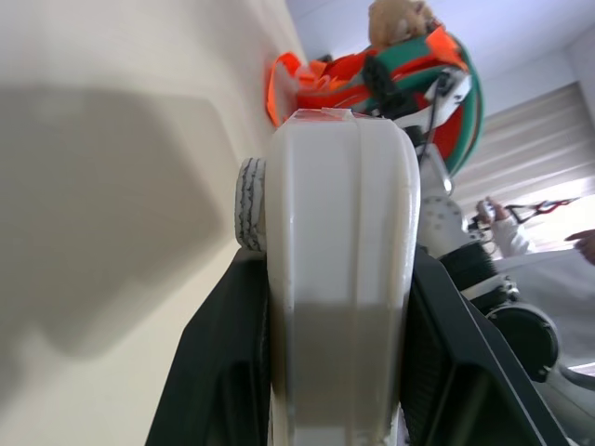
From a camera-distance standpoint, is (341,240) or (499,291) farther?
(499,291)

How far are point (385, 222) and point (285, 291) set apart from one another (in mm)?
20

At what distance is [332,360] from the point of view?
0.214 ft

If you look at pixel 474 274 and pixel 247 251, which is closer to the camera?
pixel 247 251

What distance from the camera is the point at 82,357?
0.126 m

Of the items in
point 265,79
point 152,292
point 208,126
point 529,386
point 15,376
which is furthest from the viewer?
point 265,79

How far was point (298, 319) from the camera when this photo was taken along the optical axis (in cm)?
6.4

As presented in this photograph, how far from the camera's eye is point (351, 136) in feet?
0.206

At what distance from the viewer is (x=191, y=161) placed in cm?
21.6

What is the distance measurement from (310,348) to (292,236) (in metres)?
0.021

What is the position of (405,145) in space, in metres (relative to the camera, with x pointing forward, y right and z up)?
(0.063, 0.019, 0.014)

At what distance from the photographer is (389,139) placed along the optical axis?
0.063 metres

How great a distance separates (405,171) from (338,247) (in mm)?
17

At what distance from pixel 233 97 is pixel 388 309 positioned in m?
0.281

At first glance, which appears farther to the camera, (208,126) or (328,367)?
(208,126)

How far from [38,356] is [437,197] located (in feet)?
1.132

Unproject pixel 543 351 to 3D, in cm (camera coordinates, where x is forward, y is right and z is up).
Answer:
(28.9, 19.7, -10.2)

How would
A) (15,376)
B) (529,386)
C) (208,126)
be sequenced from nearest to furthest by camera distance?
(529,386) < (15,376) < (208,126)

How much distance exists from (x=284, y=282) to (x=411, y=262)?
0.022m

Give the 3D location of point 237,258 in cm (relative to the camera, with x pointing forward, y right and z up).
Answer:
(7.5, -1.2, -0.7)

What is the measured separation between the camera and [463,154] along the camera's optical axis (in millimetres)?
468

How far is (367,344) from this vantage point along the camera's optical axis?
2.53 inches

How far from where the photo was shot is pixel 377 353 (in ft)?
0.212
